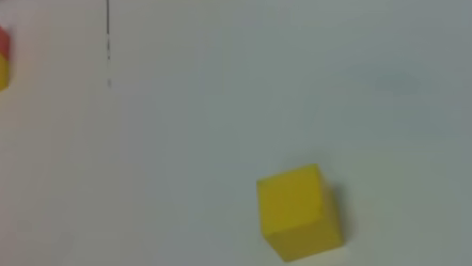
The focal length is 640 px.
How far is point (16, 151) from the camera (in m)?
0.555
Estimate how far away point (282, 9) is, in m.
0.582
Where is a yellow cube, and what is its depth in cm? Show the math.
Position in the image: (297, 212)
Edge pixels: (286, 171), (310, 255)
Apparent size = √((310 - 286)² + (255 - 171)²) = 87 px
True size ≈ 5.8 cm
Depth = focal length · true size / apparent size = 640 · 5.8 / 87 = 42.7 cm
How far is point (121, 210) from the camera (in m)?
0.486
